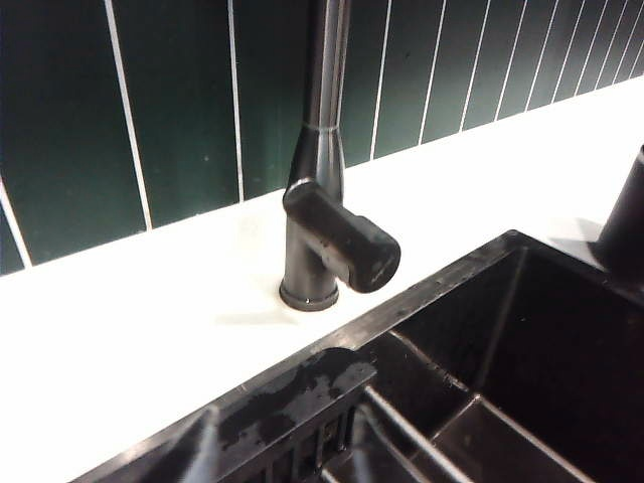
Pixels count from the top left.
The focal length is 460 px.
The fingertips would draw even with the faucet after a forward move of 15.6 cm.
